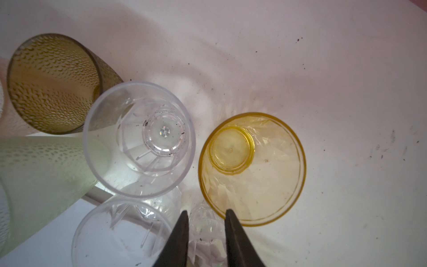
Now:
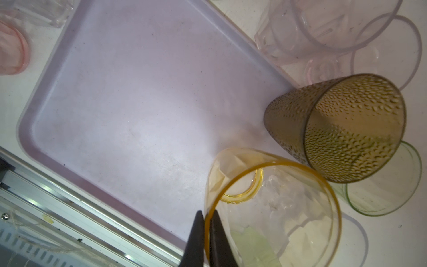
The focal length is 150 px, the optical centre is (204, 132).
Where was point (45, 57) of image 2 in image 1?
out of view
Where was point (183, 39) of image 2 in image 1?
[70, 217]
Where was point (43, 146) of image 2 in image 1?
out of view
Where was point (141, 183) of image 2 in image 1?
out of view
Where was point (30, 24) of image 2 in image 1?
out of view
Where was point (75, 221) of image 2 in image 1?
out of view
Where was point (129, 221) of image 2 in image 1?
out of view
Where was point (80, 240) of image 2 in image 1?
out of view
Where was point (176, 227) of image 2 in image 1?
out of view
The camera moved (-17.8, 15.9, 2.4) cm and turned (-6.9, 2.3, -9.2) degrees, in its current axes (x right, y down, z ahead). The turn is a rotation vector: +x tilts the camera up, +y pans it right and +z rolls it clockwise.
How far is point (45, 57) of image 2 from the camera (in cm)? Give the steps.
Same point in image 1: out of view, so can't triangulate
Estimated depth ≈ 18.2 cm
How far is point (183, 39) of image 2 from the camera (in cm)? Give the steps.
Same point in image 1: (70, 217)
Lens distortion: small, but non-square pixels can throw off triangulation
Estimated depth ≈ 18.2 cm
